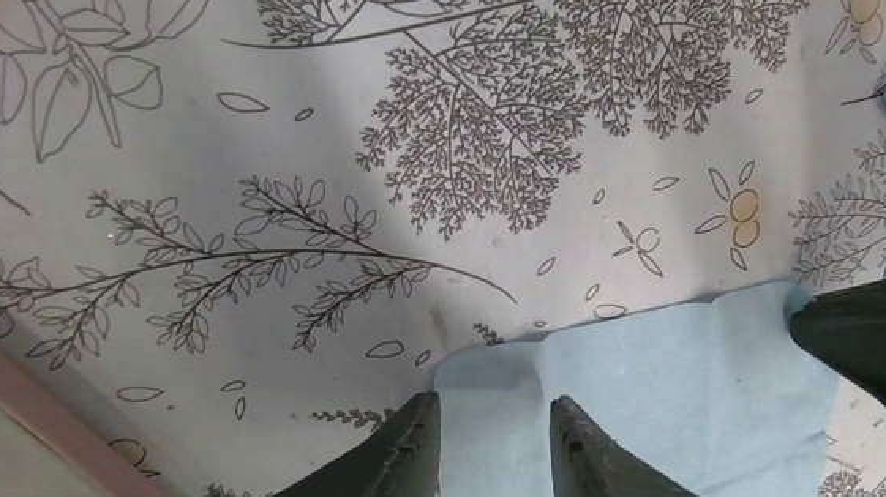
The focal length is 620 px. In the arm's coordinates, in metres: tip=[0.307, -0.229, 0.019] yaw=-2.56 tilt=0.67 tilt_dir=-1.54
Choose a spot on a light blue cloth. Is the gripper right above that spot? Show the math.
Light blue cloth: pixel (703, 387)
Going straight down, the gripper lands at: (479, 395)
Gap right in the image ≈ 0.072 m
Gap up in the image ≈ -0.008 m
Image right, in the arm's axes = (cos(yaw), sin(yaw)) = (cos(-2.56), sin(-2.56)) = (-0.836, -0.549)
Image up, in the arm's axes = (-sin(yaw), cos(yaw)) = (0.549, -0.836)
Move = gap right × image right + gap up × image up = 0.072 × (-0.836, -0.549) + (-0.008) × (0.549, -0.836) = (-0.065, -0.033) m
Goal = tip + move = (0.307, -0.229) + (-0.065, -0.033) = (0.242, -0.262) m
Length of the move = √((-0.065)² + (-0.033)²) = 0.073 m
Lined up (within 0.02 m)? 0.073 ≥ 0.02, so no
